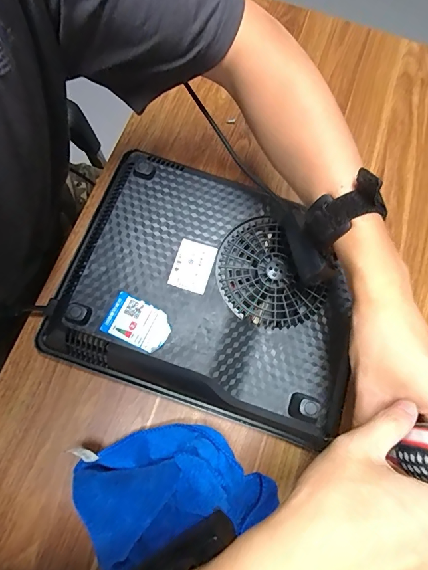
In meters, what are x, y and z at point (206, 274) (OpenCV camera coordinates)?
(-0.008, -0.011, 0.402)

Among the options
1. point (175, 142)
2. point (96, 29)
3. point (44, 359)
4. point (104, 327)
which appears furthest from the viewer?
point (175, 142)

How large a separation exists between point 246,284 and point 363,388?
0.546 feet

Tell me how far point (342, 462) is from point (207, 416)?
0.723 feet

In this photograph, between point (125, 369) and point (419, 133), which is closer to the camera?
point (125, 369)

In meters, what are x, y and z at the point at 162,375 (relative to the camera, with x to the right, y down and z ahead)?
(-0.054, 0.094, 0.386)

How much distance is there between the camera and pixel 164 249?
40.7cm

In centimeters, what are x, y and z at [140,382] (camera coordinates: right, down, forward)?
(-8.0, 10.6, 40.1)

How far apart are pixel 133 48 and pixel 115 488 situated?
373 millimetres

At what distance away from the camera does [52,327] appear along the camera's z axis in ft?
1.292

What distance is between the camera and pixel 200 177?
433mm

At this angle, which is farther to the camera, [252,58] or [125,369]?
[125,369]

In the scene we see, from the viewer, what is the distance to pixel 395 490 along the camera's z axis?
19.5 centimetres

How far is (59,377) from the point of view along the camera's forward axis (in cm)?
41.0

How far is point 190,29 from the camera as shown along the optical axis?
285mm

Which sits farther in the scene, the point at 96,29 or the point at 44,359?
the point at 44,359

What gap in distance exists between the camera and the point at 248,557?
173mm

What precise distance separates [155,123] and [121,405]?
375 millimetres

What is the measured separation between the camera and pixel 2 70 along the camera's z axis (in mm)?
260

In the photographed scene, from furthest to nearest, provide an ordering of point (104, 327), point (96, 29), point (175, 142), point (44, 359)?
point (175, 142), point (44, 359), point (104, 327), point (96, 29)

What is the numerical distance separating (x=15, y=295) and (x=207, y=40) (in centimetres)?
32.6

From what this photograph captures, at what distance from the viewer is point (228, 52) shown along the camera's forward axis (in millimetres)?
304

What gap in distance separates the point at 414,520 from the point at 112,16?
0.365m
